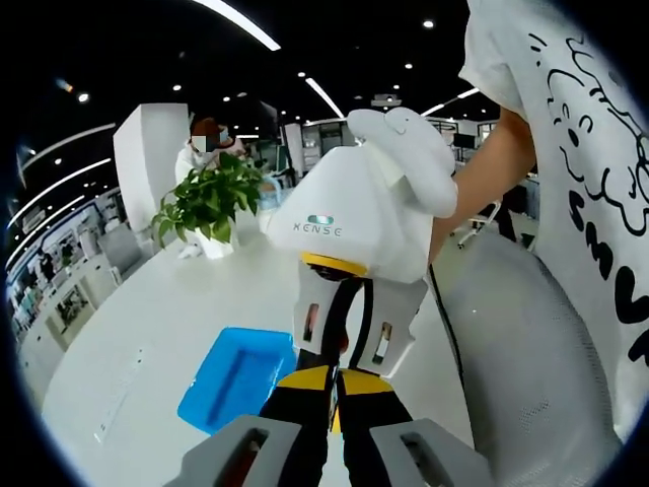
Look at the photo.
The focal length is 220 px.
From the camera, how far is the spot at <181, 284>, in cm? 53.1 cm
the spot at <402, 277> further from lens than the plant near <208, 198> Nope
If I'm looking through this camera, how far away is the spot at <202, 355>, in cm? 30.7 cm
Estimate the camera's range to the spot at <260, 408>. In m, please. 0.225 m
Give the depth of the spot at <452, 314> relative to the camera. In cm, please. 32.2 cm
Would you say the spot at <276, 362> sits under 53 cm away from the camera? Yep
